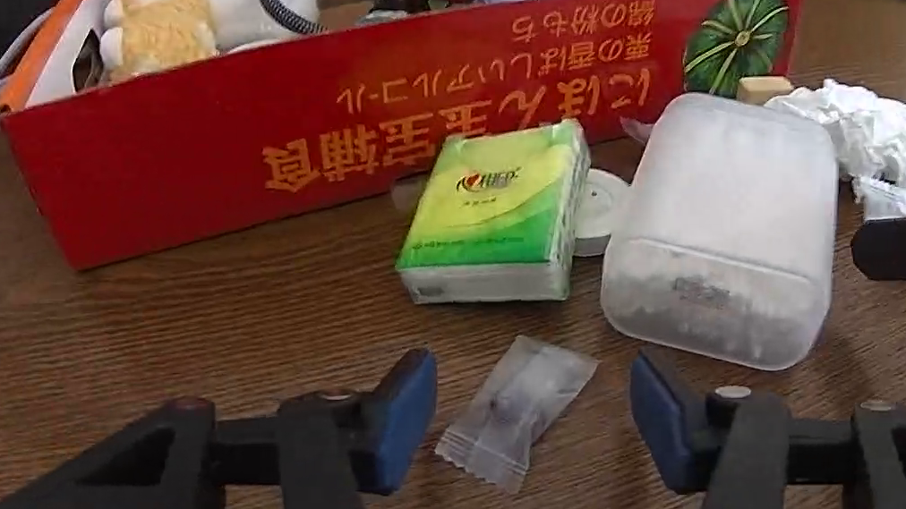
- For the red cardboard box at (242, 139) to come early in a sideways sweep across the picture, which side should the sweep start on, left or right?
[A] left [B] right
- A
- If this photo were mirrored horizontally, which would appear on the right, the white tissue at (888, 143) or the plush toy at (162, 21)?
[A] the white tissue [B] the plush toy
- B
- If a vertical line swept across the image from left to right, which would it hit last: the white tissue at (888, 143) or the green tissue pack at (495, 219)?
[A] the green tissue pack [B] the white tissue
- B
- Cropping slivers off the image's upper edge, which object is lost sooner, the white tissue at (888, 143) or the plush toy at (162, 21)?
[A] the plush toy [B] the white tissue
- A
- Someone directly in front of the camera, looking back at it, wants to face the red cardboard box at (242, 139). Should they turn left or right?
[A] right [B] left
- A
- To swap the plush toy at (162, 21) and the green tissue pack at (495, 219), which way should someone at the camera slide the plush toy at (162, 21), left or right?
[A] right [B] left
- A
